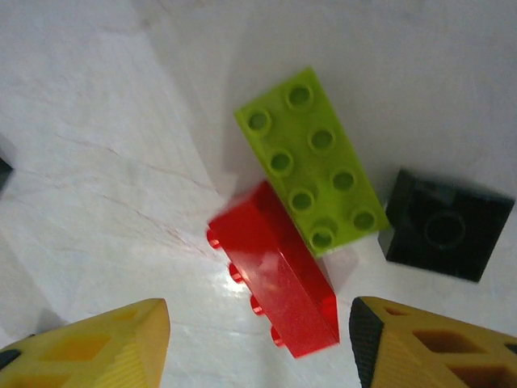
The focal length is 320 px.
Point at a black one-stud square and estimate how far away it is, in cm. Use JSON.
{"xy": [447, 224], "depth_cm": 10.7}
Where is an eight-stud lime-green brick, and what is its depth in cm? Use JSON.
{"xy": [293, 131], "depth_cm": 11.1}
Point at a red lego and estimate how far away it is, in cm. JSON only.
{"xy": [255, 232], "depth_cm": 11.4}
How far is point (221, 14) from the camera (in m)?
0.124
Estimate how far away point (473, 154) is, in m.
0.120
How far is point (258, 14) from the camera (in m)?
0.121
